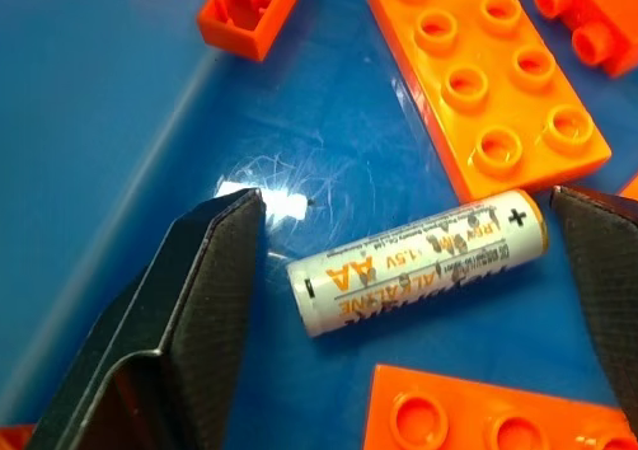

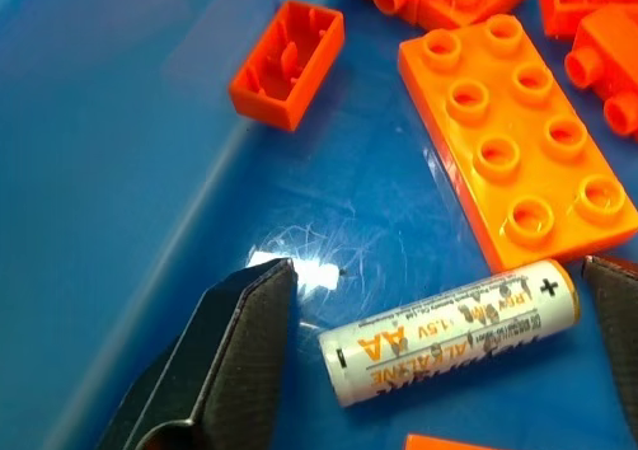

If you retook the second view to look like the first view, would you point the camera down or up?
down

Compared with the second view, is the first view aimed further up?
no

